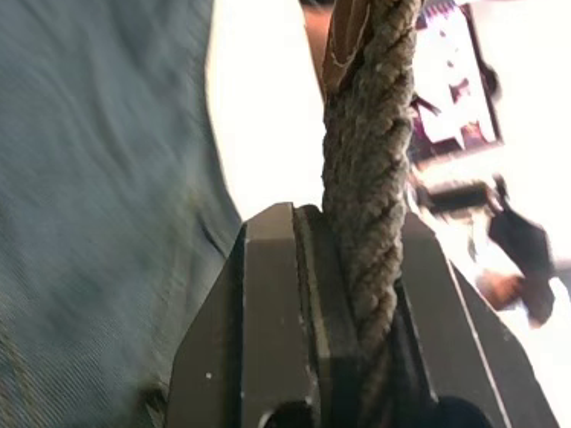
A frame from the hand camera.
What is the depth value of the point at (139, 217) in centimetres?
22.6
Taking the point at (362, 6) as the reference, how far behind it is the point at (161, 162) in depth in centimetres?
17.6
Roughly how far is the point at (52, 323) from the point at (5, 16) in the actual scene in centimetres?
9.1
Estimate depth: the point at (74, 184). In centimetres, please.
19.4
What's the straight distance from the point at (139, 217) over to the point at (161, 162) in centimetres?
3.4
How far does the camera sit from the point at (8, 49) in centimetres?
17.7
